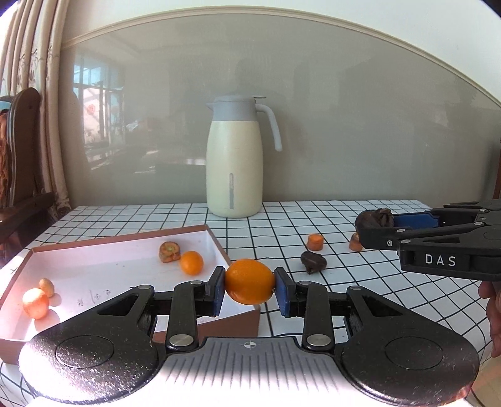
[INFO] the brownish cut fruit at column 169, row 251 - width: 3cm
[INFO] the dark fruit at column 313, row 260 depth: 33cm
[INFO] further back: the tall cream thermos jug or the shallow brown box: the tall cream thermos jug
